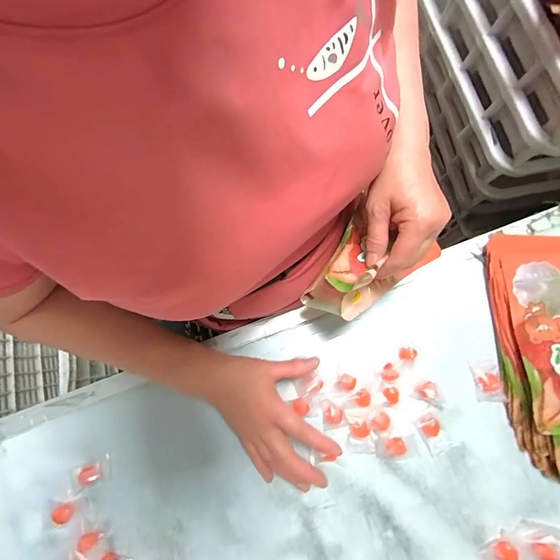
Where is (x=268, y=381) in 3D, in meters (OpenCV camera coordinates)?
(-0.013, 0.117, 0.343)

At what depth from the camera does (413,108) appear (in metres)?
0.290

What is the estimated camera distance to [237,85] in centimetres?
15.8

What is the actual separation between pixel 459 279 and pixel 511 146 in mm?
248

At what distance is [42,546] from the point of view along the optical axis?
35.5 centimetres

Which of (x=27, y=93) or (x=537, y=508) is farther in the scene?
(x=537, y=508)

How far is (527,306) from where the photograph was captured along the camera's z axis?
37.8 cm

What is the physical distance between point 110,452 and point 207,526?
0.151 meters

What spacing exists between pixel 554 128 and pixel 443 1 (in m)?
0.316

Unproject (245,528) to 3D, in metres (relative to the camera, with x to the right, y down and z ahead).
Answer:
(-0.042, 0.297, 0.356)

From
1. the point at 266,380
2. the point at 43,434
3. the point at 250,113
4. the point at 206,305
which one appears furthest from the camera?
the point at 43,434

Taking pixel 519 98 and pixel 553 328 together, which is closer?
pixel 553 328

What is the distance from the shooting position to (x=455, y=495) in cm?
35.7

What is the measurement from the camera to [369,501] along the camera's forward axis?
14.01 inches

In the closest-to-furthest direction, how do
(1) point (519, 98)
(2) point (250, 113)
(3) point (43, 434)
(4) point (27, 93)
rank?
(4) point (27, 93)
(2) point (250, 113)
(3) point (43, 434)
(1) point (519, 98)

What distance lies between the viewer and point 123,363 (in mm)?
325

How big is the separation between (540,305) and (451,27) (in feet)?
1.736

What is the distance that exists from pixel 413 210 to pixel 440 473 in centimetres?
32.1

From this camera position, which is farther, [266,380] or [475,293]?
[475,293]

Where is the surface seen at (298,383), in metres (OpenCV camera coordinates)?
(0.024, 0.133, 0.384)

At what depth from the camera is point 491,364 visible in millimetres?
385

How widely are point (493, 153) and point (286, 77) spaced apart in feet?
1.567

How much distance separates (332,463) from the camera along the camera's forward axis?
36.4 centimetres
